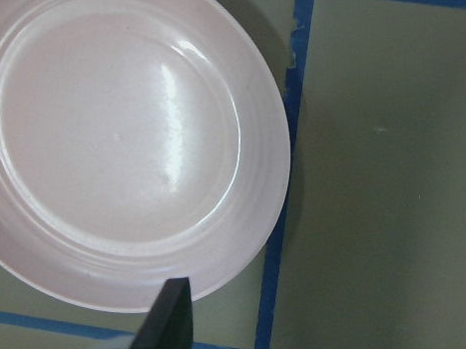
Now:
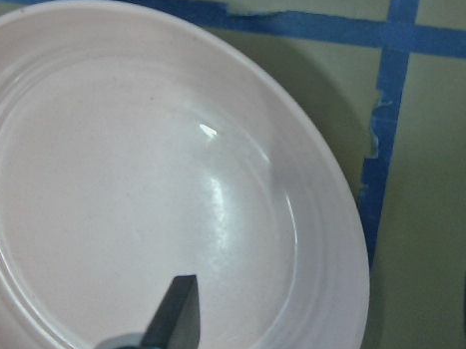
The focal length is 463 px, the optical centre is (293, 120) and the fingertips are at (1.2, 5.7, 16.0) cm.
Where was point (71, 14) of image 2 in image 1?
out of view
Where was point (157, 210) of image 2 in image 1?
[133, 116]
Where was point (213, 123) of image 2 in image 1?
[175, 45]
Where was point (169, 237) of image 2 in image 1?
[143, 136]
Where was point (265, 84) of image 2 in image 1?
[218, 12]
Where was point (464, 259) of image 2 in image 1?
[357, 139]
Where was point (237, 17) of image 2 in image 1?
out of view
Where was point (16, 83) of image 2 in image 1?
[17, 18]
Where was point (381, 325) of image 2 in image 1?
[302, 191]
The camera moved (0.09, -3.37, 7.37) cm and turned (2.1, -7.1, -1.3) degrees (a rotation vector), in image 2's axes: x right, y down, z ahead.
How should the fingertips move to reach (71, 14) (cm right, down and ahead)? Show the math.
In image 1: out of view, so can't triangulate
Depth ≈ 17.0 cm
Right of the camera = (x - centre x) * depth / focal length = (71 - 293) * 17.0 / 463 = -8.2 cm
Down from the camera = (y - centre y) * depth / focal length = (14 - 120) * 17.0 / 463 = -3.9 cm
From the fingertips = (right, down, depth) - fingertips = (-8.2, -3.9, 17.0) - (1.2, 5.7, 16.0) = (-9.4, -9.6, 1.0) cm
If I closed now, would that point be between the fingertips? no
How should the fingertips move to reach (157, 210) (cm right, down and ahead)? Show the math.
In image 1: (133, 116)
Lens distortion: small
Corrected for the turn = (133, 116) rotated by (-2.1, 7.1, 1.3) degrees = (195, 130)
Parallax in y = 130 - 210 = -80 px
Pixels from centre = 130 - 120 = 10 px
Depth = (focal length * move down - pixels from centre * move ahead) / parallax = (463 * (-3.37) - 10 * 7.37) / (-80) = (-1560.31 - 73.7) / (-80) = -1634.01 / (-80) = 20.4 cm
Right of the camera = (x - centre x) * depth / focal length = (157 - 293) * 20.4 / 463 = -6.0 cm
Down from the camera = (y - centre y) * depth / focal length = (210 - 120) * 20.4 / 463 = 4.0 cm
From the fingertips = (right, down, depth) - fingertips = (-6.0, 4.0, 20.4) - (1.2, 5.7, 16.0) = (-7.2, -1.7, 4.4) cm
If I closed now, would that point be between the fingertips? no
